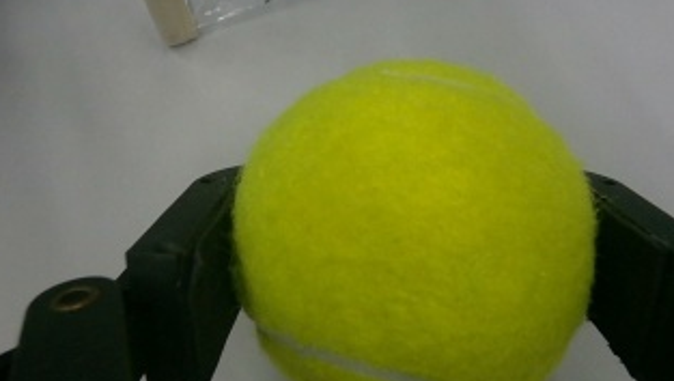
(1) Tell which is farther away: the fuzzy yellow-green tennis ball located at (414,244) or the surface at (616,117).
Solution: the surface at (616,117)
